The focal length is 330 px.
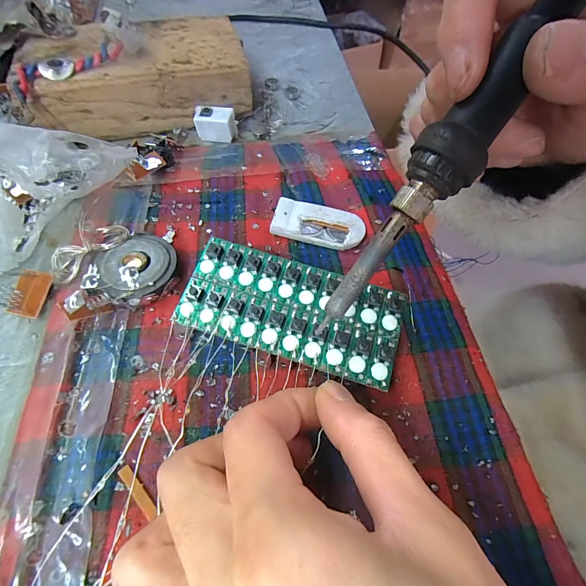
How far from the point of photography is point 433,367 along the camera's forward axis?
0.489 feet

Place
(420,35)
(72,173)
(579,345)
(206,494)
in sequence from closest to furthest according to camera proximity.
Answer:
(206,494), (72,173), (579,345), (420,35)

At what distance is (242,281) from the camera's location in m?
0.15

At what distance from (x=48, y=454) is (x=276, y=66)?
32.3 cm

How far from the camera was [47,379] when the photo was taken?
137 millimetres

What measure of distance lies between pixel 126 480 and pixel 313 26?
0.41 meters

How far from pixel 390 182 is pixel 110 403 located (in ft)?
0.65

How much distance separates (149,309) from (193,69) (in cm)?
15.9

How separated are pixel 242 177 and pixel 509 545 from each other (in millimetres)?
216

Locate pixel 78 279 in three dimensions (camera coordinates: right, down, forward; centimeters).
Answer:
(-10.5, -0.7, 16.3)

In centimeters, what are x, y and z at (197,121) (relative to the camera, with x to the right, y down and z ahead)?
(-6.3, -11.4, 22.1)

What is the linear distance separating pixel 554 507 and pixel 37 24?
1.449 feet

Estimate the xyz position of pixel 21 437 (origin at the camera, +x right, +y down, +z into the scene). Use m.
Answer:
(-0.102, 0.054, 0.125)

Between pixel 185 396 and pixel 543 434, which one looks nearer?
pixel 185 396

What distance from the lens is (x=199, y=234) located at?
0.613ft

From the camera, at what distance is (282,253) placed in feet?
0.60

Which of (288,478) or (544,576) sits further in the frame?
(544,576)

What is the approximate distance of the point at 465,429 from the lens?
136 mm

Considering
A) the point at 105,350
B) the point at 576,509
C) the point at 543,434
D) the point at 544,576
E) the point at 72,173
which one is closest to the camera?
the point at 544,576

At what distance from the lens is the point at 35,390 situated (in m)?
0.14

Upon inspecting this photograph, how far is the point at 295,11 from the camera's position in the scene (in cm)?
35.9

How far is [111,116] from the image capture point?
0.708 feet

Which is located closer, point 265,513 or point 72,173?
point 265,513
